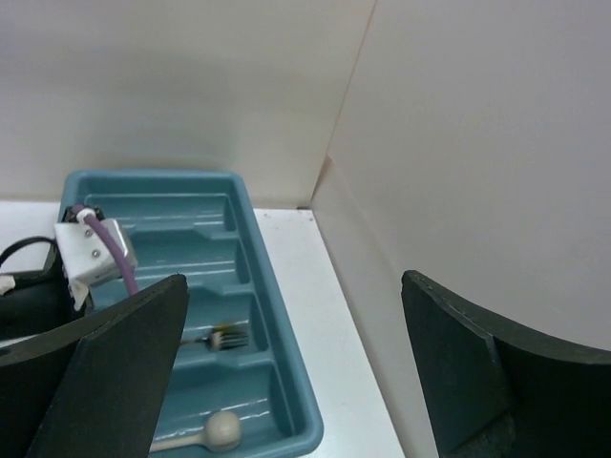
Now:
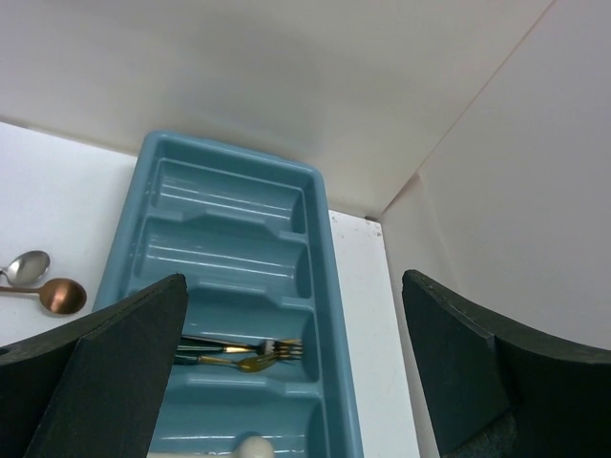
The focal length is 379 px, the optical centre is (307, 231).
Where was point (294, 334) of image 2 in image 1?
[242, 315]
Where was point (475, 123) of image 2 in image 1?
[356, 97]
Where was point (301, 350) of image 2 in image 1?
[249, 327]
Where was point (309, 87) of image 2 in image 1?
[205, 100]
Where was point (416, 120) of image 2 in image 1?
[309, 108]
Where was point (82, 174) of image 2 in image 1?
[14, 226]
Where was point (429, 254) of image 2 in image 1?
[351, 220]
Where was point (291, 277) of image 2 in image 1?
[232, 270]
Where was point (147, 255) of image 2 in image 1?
hidden
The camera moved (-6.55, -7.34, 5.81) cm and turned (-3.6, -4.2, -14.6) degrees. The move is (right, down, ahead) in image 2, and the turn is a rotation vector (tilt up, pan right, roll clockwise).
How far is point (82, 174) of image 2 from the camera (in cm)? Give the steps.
Same point in image 1: (14, 226)
Lens distortion: small
Without the rotation = (14, 226) rotated by (3.6, 4.2, 14.6) degrees = (67, 136)
Disparity in y = 136 − 174 = -38 px
Pixels from centre = 136 − 231 = -95 px
Depth = (focal length × move down − pixels from centre × move ahead) / disparity = (379 × (-7.34) − (-95) × 5.81) / (-38) = (-2781.86 − (-551.95)) / (-38) = -2229.91 / (-38) = 58.7 cm
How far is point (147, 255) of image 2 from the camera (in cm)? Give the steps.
Same point in image 1: hidden, so can't triangulate
Estimated depth ≈ 53.1 cm
